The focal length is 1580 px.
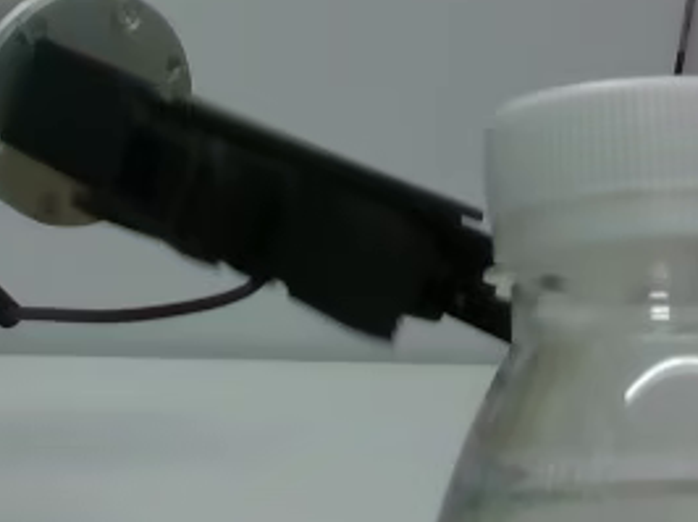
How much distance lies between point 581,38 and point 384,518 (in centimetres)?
30.6

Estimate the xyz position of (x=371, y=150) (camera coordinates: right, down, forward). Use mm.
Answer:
(12, -59, 848)

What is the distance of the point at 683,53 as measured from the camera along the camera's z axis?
2.899ft

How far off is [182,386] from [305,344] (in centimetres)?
9.1

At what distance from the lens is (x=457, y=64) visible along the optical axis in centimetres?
84.6

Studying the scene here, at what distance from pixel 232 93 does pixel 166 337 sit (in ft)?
0.453

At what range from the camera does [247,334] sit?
863 mm

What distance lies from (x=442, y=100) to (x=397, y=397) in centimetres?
16.0

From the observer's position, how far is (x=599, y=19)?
2.828ft

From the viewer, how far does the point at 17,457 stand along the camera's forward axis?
2.315 feet

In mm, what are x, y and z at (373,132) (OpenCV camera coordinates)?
(13, -69, 845)

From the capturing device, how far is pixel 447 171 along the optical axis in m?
0.864

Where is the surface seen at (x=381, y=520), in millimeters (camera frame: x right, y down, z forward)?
(14, 112, 694)

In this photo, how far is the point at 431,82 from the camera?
0.845 meters

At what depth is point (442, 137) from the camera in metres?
0.857

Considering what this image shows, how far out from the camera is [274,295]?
0.861 m
